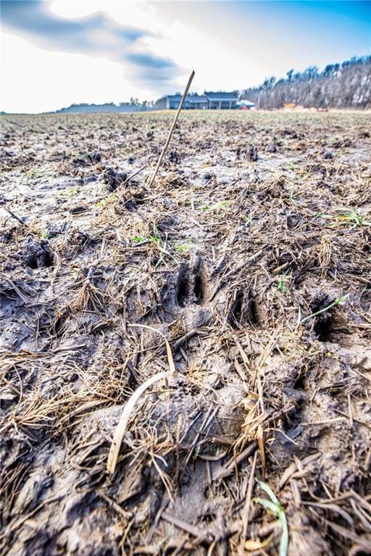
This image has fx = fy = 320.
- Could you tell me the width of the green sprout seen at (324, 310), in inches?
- 0.2 inches, roughly.
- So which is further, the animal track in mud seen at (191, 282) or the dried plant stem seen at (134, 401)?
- The more distant is the animal track in mud.
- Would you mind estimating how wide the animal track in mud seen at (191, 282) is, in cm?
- About 4.3 centimeters across.
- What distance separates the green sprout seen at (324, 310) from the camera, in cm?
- Somewhere near 40.7 centimeters.
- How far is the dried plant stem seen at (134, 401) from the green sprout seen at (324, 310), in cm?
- About 26.1 centimeters.
